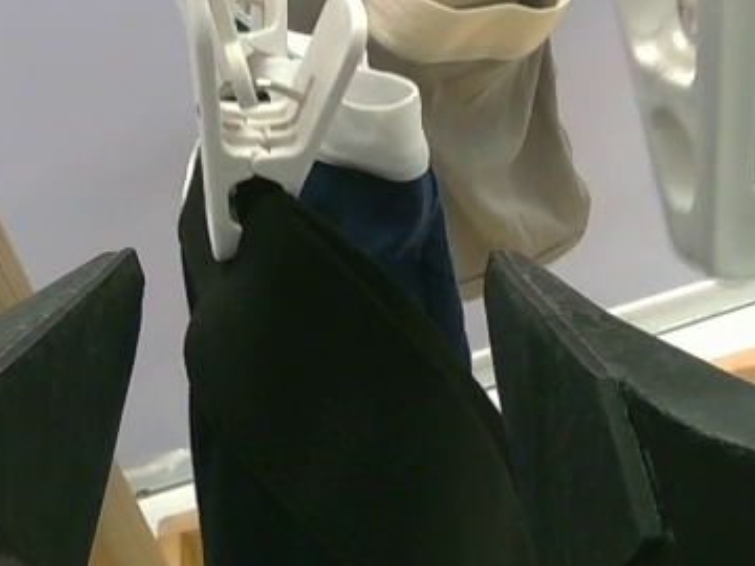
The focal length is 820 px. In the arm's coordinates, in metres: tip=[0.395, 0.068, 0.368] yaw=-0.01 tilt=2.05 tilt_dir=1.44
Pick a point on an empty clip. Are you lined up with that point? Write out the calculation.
Empty clip: at (737, 38)
Going straight down, the gripper lands at: (311, 264)
Error right in the picture ≈ 0.057 m
Error up in the picture ≈ -0.050 m, after correcting for the viewing angle (in raw pixels, the point is above the landing spot)
Picture right, in the arm's axes = (cos(yaw), sin(yaw)) = (cos(-0.01), sin(-0.01)) = (1.000, -0.010)
Picture up, in the arm's axes = (-sin(yaw), cos(yaw)) = (0.010, 1.000)
Move = error right · picture right + error up · picture up = 0.057 · (1.000, -0.010) + (-0.050) · (0.010, 1.000) = (0.057, -0.051) m
Goal = tip + move = (0.395, 0.068) + (0.057, -0.051) = (0.452, 0.017) m
Length of the move = √(0.057² + (-0.051)²) = 0.076 m
Lined up (within 0.02 m)? 0.076 ≥ 0.02, so no
